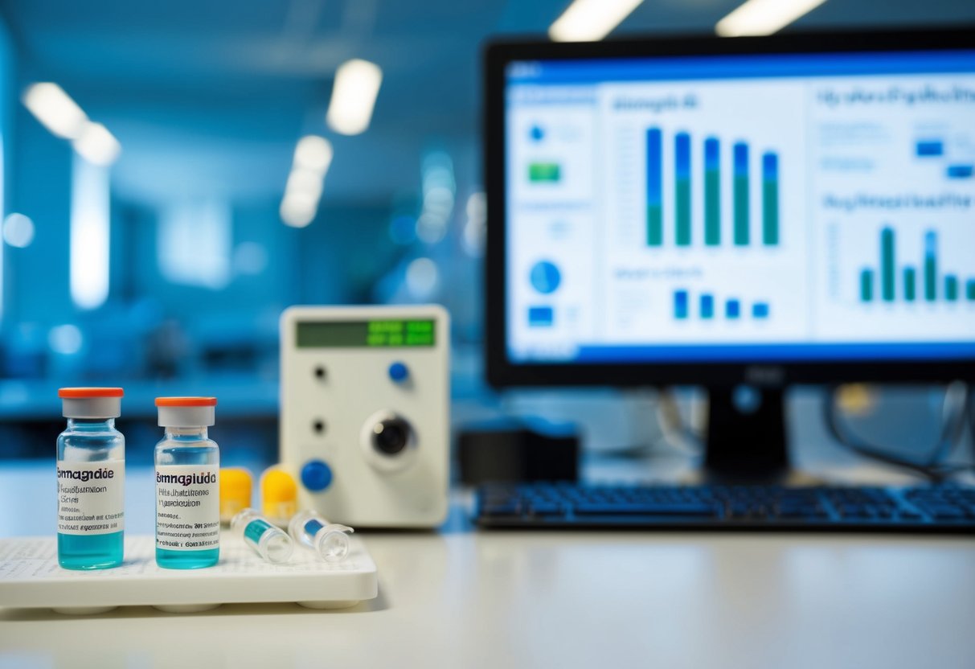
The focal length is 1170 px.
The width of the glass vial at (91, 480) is 2.2 cm.
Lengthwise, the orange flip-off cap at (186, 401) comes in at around 2.0 cm.
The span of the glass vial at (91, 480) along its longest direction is 6.0 cm.
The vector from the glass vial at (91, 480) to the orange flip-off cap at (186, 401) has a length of 4.0 cm.
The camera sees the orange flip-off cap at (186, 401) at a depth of 39.2 cm.
